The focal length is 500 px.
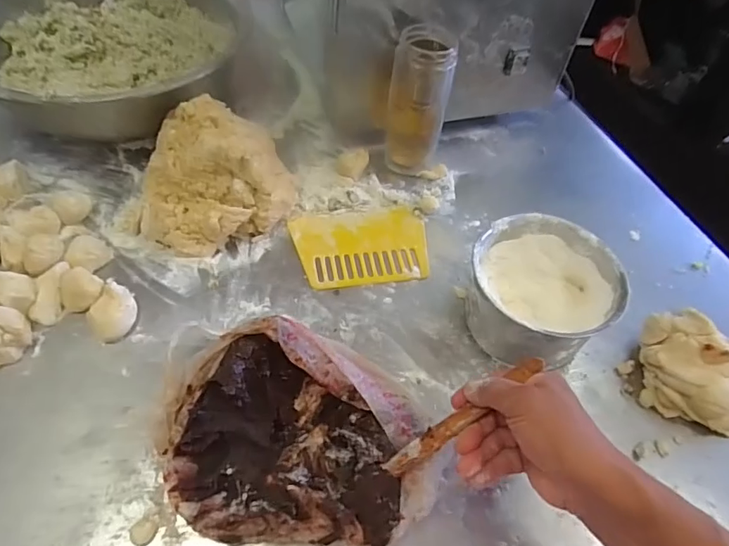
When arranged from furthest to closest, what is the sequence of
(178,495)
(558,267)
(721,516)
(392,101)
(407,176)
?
1. (407,176)
2. (392,101)
3. (558,267)
4. (721,516)
5. (178,495)

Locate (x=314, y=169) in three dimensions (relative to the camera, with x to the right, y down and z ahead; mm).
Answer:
(-70, -146, 714)

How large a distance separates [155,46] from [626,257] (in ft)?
2.48

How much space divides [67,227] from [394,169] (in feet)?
1.41

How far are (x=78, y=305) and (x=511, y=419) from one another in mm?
454

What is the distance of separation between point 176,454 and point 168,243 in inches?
10.00

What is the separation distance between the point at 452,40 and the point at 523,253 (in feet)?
0.94

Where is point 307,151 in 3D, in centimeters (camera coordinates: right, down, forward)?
(-8.4, -17.9, 74.5)

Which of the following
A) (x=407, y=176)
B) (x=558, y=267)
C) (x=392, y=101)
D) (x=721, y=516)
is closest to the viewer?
(x=721, y=516)

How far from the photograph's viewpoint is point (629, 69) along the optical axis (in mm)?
2300

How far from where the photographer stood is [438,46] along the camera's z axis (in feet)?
2.07

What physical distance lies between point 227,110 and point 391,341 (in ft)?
1.11

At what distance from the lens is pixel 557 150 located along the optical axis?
2.527 feet

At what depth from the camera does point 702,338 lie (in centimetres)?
51.1

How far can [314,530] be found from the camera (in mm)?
408

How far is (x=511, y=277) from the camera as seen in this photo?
56.6 centimetres

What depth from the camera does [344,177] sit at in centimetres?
69.3

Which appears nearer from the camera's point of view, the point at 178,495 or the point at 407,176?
the point at 178,495

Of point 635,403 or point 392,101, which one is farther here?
point 392,101

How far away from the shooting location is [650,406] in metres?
0.52

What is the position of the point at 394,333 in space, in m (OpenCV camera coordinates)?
(0.033, 0.067, 0.557)

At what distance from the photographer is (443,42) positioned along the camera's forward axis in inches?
24.95
